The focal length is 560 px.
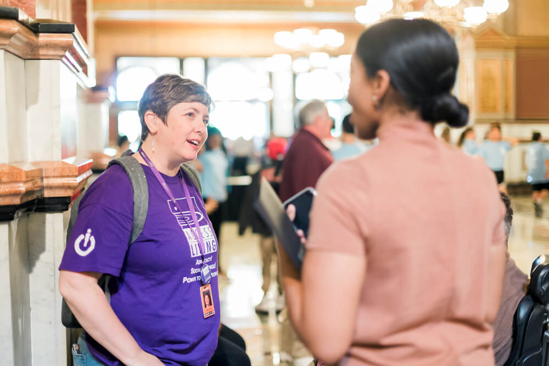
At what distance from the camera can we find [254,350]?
14.6 feet

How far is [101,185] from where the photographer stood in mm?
1635

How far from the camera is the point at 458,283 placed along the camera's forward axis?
104cm

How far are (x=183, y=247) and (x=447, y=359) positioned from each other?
905 mm

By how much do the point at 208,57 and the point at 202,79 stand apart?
741 mm

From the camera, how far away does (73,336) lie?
2359 mm

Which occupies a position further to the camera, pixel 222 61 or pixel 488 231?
pixel 222 61

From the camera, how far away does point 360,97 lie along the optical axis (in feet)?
3.58

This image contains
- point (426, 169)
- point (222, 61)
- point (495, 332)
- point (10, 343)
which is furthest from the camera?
point (222, 61)

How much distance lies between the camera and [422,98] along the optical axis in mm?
1056

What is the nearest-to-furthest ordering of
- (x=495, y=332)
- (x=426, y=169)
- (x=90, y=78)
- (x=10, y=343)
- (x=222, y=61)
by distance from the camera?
(x=426, y=169)
(x=10, y=343)
(x=495, y=332)
(x=90, y=78)
(x=222, y=61)

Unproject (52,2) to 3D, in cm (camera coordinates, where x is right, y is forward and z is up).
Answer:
(-92, 234, 75)

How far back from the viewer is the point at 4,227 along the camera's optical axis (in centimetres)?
168

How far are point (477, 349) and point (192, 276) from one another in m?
0.92

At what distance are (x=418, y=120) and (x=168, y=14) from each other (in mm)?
16113

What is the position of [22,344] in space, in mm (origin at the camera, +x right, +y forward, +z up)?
(-831, 1856, -532)

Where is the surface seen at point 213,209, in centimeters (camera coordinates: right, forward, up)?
(-66, 618, -29)

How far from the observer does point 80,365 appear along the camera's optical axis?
1.73 metres

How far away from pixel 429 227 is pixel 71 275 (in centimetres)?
101

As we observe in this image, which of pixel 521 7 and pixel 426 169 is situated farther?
pixel 521 7

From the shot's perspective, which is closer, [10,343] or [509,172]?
[10,343]

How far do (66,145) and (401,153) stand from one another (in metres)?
1.61

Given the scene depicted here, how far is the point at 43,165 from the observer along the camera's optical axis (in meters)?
1.95
